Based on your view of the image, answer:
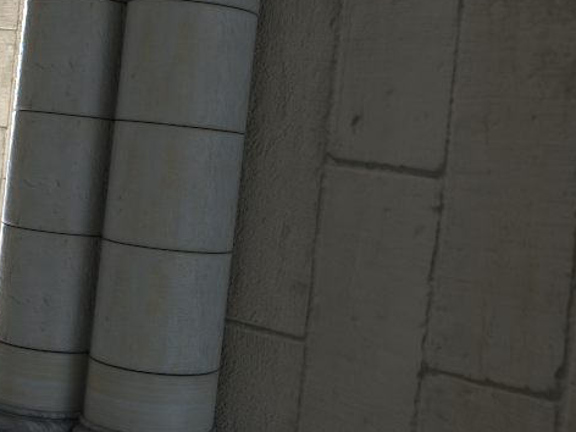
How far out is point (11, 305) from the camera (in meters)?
2.10

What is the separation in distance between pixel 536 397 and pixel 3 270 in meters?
1.03

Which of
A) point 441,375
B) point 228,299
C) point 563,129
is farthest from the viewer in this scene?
point 228,299

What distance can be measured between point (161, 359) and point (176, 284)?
14cm

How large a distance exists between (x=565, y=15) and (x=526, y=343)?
540 mm

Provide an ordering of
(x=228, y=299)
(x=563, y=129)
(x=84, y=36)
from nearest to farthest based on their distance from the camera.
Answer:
(x=563, y=129), (x=84, y=36), (x=228, y=299)

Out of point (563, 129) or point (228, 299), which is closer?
point (563, 129)

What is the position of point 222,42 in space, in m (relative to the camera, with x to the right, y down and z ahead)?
(-0.12, -0.32, 2.01)

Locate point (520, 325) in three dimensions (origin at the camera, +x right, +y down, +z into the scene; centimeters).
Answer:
(38, 18, 185)

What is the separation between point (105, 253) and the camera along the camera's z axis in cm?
206

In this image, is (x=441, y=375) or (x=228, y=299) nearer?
(x=441, y=375)

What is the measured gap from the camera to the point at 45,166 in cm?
207

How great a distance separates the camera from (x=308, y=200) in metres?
2.10

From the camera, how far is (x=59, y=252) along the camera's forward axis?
6.81 feet

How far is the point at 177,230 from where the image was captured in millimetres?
2003

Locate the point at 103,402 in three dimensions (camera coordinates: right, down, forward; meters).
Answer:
(-0.35, 0.35, 2.04)

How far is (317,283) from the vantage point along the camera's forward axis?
2.08 m

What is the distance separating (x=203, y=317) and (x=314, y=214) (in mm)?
290

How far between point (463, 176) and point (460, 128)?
0.08m

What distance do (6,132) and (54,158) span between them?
5451 mm

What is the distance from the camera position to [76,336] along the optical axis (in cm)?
210

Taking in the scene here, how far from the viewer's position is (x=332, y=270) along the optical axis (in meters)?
2.06

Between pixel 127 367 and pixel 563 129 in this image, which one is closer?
pixel 563 129
